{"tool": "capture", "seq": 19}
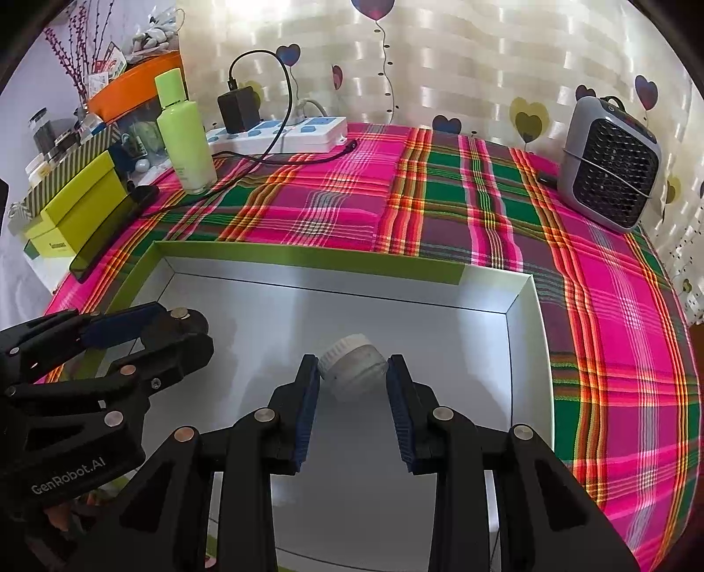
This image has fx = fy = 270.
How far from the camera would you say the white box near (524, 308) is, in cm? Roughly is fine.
12 centimetres
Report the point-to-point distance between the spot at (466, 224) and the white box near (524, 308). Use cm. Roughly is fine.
10 centimetres
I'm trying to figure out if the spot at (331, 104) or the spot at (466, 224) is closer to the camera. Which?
The spot at (466, 224)
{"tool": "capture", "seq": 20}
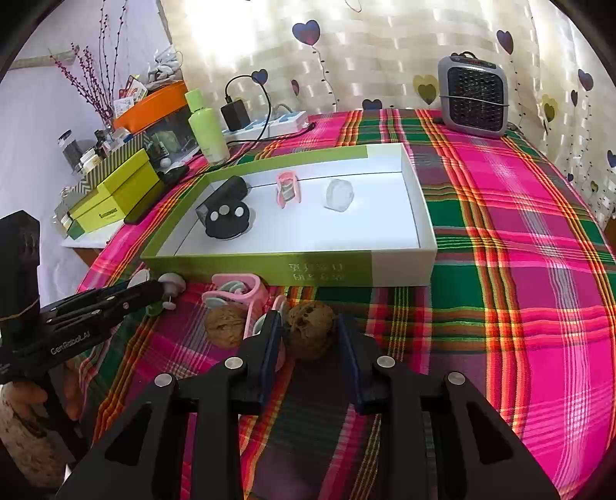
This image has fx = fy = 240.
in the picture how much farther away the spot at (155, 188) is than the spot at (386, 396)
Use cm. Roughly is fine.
33 centimetres
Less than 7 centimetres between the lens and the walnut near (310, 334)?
No
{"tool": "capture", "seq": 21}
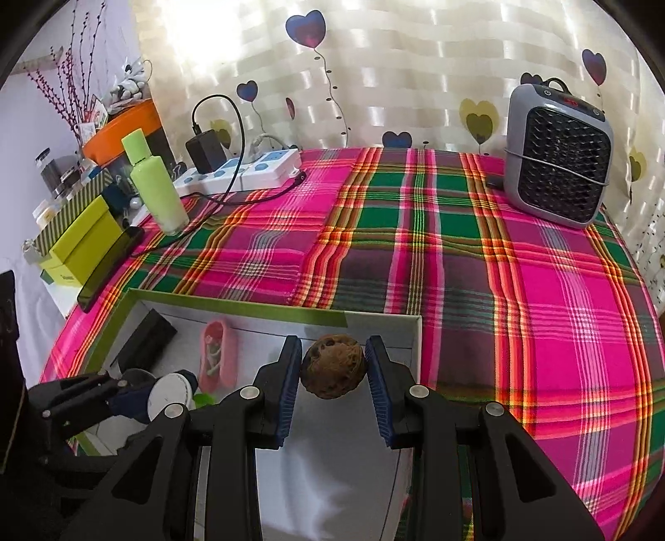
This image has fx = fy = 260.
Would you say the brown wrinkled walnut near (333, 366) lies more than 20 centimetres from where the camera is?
No
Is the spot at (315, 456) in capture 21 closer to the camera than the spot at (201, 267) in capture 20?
Yes
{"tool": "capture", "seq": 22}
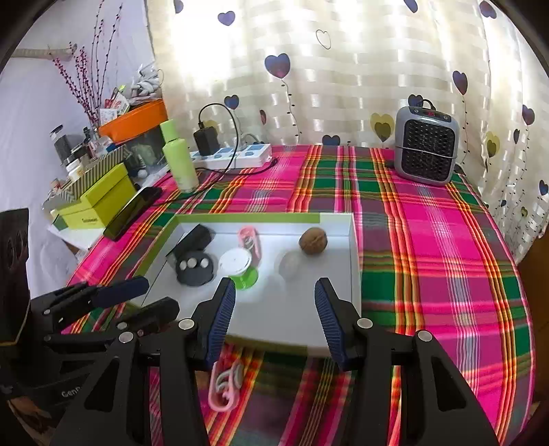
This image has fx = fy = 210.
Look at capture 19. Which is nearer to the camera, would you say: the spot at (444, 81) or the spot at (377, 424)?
The spot at (377, 424)
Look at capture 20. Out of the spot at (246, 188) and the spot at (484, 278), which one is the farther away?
The spot at (246, 188)
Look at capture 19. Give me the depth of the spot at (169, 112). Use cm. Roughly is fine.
18 centimetres
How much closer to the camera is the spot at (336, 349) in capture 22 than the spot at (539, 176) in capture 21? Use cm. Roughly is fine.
9 centimetres
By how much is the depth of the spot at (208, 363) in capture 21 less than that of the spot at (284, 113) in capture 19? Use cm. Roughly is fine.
27 centimetres
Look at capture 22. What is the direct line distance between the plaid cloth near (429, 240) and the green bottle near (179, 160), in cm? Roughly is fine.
43 centimetres
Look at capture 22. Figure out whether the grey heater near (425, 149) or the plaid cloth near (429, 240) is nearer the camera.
The plaid cloth
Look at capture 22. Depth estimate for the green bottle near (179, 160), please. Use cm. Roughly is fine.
36 centimetres
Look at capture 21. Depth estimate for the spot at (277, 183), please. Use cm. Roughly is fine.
31 centimetres
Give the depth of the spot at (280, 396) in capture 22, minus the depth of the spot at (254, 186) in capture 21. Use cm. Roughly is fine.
-19 centimetres
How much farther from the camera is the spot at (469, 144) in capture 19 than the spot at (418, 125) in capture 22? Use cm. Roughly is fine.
5 centimetres
